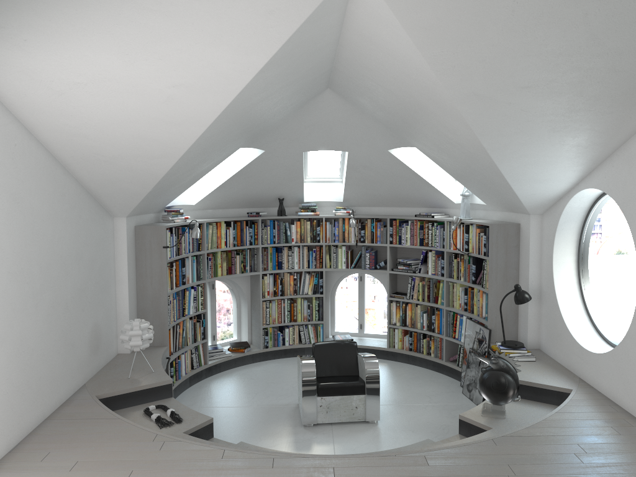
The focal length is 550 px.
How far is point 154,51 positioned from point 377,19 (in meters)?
1.31

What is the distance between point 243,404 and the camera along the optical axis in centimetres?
630

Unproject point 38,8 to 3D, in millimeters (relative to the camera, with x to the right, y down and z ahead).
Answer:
(-1458, -1116, 2876)

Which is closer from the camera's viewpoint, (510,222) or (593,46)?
(593,46)

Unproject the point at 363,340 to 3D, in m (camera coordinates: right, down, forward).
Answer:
(0.68, 1.77, 8.22)

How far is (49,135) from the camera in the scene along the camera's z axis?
13.6 feet

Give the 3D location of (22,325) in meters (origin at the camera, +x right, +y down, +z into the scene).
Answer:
(-2.13, 0.74, 3.96)

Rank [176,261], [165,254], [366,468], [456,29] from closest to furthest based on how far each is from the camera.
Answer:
1. [456,29]
2. [366,468]
3. [165,254]
4. [176,261]

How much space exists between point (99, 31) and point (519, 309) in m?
5.18

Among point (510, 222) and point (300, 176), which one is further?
point (300, 176)

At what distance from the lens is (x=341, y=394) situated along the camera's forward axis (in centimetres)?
572

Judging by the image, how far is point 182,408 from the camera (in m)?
4.92

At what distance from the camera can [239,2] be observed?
2852 millimetres

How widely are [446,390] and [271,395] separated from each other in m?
2.12

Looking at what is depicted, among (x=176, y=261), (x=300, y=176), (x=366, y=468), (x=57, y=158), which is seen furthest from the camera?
(x=300, y=176)

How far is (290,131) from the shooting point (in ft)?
21.5

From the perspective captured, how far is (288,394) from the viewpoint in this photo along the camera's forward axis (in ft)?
21.7

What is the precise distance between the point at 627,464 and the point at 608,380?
1.21 m

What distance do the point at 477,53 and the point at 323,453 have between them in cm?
378

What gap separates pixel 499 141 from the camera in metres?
4.34

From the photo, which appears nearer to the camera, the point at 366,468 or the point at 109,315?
the point at 366,468

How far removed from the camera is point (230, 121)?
173 inches

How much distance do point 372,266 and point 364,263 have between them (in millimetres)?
132
